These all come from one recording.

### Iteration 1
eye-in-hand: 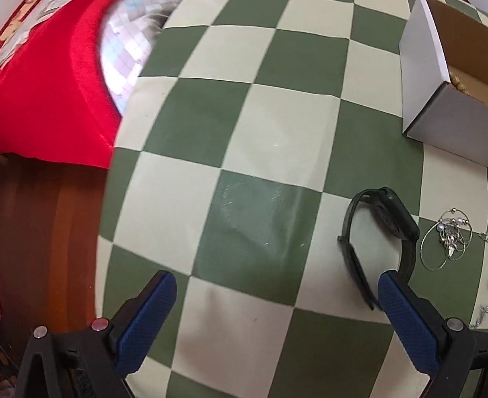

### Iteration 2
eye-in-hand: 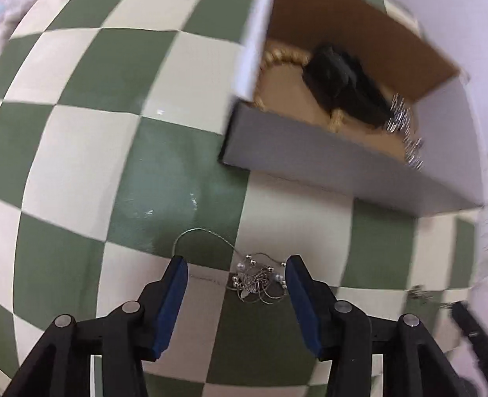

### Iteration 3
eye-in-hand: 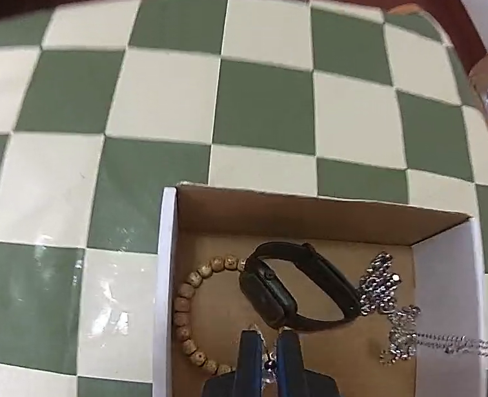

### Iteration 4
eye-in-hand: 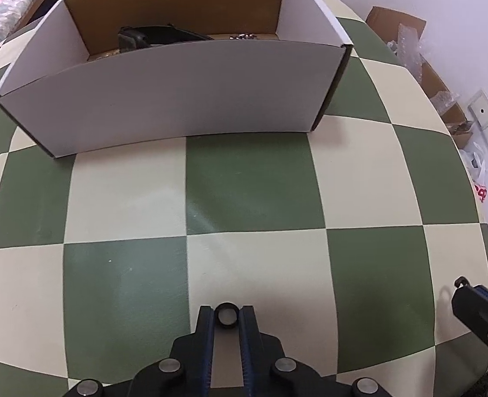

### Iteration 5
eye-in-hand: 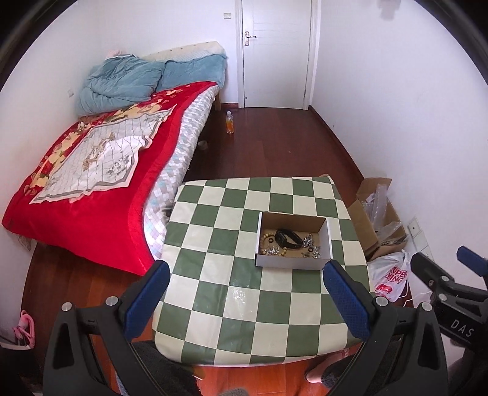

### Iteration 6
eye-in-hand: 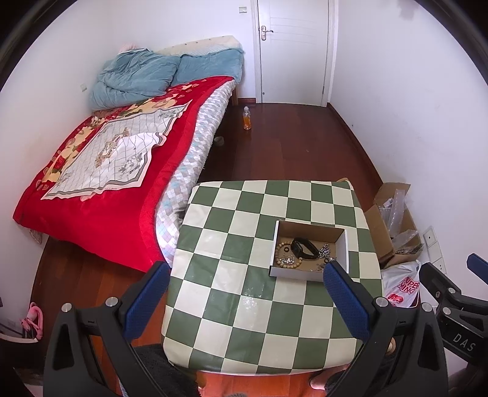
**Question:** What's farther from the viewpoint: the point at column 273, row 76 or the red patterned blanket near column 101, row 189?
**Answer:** The point at column 273, row 76

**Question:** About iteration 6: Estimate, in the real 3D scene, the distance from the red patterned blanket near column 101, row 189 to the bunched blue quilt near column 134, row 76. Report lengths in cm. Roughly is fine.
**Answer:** 152 cm

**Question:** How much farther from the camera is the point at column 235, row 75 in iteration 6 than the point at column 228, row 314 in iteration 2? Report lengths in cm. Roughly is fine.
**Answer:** 145 cm

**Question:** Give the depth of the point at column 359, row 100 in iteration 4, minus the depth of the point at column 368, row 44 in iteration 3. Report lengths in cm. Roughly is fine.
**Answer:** -15 cm

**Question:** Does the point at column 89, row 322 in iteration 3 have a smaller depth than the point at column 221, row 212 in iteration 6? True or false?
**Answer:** True

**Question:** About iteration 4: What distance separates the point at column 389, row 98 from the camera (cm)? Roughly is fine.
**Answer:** 19 cm

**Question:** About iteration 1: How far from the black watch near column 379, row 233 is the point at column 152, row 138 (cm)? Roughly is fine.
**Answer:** 20 cm

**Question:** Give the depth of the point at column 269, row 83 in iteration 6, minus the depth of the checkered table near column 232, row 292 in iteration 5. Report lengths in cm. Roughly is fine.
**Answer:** 154 cm

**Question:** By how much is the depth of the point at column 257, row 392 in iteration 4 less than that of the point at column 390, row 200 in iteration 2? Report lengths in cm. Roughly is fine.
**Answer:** 8 cm

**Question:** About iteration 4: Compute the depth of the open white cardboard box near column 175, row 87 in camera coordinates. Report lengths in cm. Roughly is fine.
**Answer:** 12 cm

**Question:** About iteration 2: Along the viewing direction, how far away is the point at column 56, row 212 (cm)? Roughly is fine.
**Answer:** 12 cm

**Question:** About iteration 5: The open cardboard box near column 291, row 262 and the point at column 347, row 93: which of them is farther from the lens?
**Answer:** The point at column 347, row 93

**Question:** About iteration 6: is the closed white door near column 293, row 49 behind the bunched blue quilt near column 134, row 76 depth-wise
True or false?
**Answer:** True

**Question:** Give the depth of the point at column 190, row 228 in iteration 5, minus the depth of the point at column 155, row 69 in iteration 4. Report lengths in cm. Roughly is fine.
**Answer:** 43 cm

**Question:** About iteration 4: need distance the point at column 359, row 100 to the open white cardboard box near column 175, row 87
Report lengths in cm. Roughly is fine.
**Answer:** 14 cm

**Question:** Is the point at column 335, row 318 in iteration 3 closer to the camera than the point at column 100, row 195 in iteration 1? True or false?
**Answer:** True

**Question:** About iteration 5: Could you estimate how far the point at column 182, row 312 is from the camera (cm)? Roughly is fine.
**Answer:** 38 cm

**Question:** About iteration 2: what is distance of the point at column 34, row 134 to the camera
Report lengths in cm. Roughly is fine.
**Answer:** 12 cm

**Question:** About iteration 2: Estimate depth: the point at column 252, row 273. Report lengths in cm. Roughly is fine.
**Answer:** 14 cm

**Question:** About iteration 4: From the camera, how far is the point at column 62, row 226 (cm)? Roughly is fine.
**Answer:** 14 cm

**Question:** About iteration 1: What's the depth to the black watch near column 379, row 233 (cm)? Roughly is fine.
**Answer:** 15 cm

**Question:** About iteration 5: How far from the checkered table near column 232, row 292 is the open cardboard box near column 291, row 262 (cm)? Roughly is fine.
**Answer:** 16 cm

